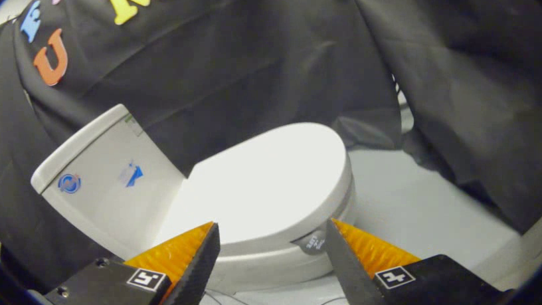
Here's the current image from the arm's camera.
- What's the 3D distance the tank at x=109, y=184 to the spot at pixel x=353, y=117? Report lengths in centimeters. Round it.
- 107 cm
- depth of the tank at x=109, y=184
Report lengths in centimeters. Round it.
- 39 cm
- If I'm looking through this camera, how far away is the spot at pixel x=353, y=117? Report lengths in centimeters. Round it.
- 103 cm
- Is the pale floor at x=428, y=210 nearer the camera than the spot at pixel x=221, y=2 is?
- yep
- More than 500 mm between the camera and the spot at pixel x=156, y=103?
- yep
